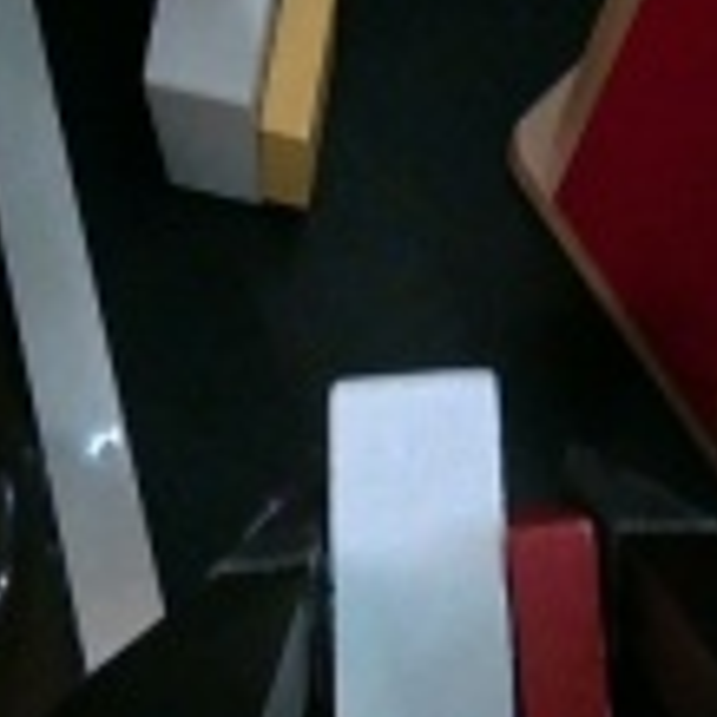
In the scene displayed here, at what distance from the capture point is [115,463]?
0.795 feet

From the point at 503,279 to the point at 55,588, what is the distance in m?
0.12

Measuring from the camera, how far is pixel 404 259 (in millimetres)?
261

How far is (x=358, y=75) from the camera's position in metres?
0.27

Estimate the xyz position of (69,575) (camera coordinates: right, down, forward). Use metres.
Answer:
(-0.067, 0.038, 0.240)

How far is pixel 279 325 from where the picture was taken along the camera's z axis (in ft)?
0.83

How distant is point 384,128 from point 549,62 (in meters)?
0.05

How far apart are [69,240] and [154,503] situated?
0.06m

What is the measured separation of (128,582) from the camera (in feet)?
0.77

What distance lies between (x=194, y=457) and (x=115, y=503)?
20 mm

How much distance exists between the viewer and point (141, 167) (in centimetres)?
26.3

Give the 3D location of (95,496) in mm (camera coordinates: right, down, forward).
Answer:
(-61, 24, 241)

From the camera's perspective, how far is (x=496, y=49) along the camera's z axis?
0.28 metres

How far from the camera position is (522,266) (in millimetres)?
262

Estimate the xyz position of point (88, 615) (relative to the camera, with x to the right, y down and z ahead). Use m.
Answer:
(-0.060, 0.043, 0.232)

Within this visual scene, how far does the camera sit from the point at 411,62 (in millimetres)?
276
